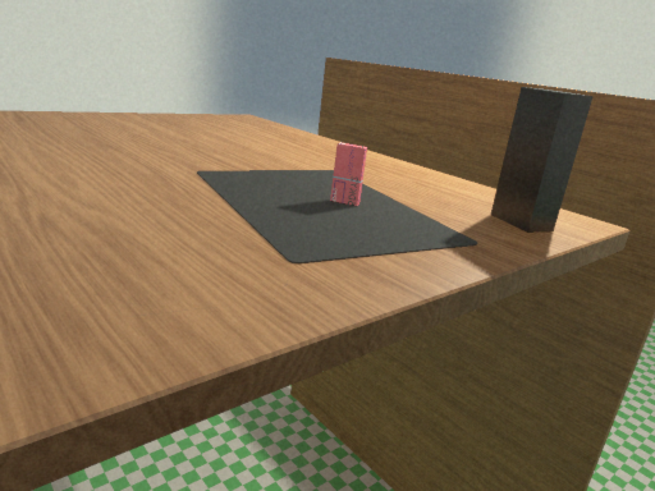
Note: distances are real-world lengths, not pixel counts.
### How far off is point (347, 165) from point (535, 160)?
20.1cm

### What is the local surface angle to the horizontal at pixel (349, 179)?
90°

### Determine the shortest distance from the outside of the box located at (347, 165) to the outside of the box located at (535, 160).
16.2cm

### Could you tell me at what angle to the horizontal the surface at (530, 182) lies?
90°

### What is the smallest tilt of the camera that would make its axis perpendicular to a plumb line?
21°

